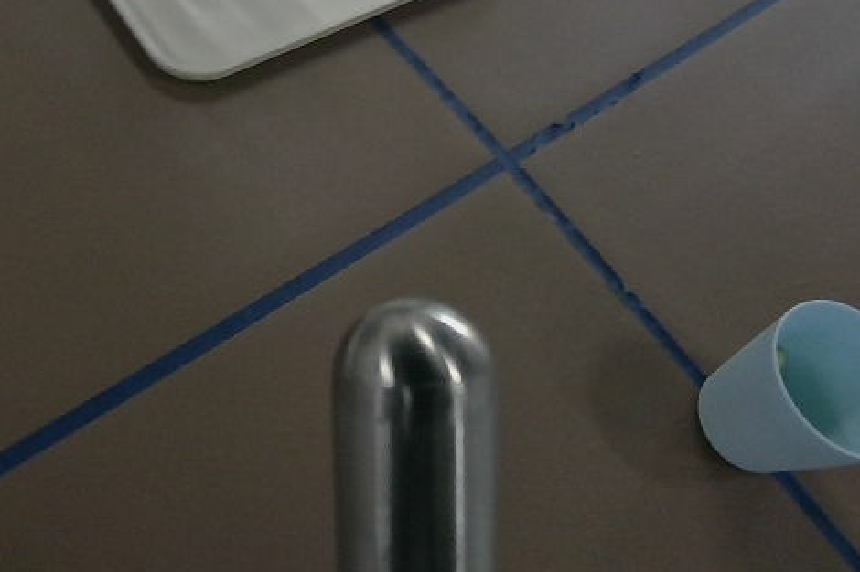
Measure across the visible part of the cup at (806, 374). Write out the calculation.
Physical size ~ 7.7 cm
Endpoints: (798, 306), (818, 469)
Apparent size = sqrt((818 - 798)**2 + (469 - 306)**2) = 164 px
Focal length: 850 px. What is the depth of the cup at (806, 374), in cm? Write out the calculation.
Depth = focal length * physical size / apparent size = 850 * 7.7 / 164 = 39.9 cm
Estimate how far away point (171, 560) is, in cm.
37.1
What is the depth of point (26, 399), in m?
0.385
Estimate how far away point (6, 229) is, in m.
0.415
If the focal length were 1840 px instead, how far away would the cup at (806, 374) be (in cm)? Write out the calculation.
Depth = focal length * physical size / apparent size = 1840 * 7.7 / 164 = 86.4 cm
